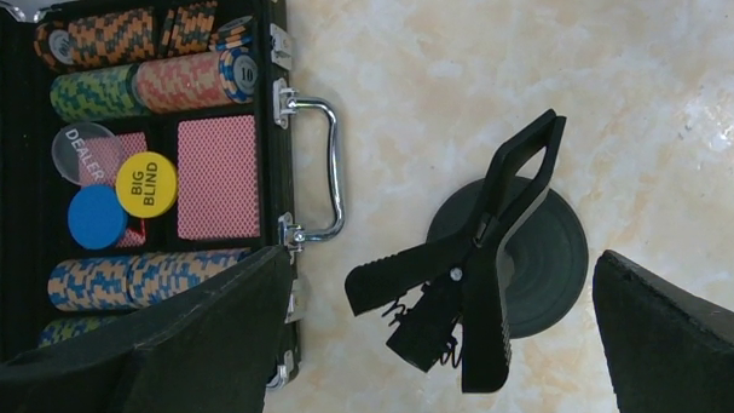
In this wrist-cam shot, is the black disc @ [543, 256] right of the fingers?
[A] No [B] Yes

B

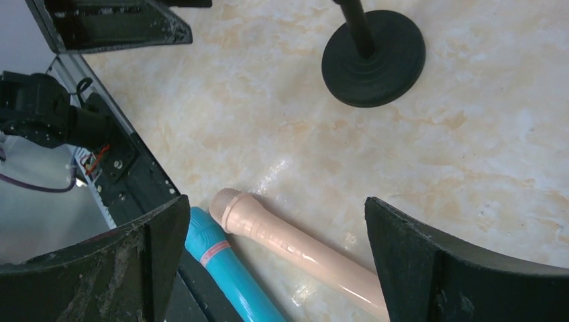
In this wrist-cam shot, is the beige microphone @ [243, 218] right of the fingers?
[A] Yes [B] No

B

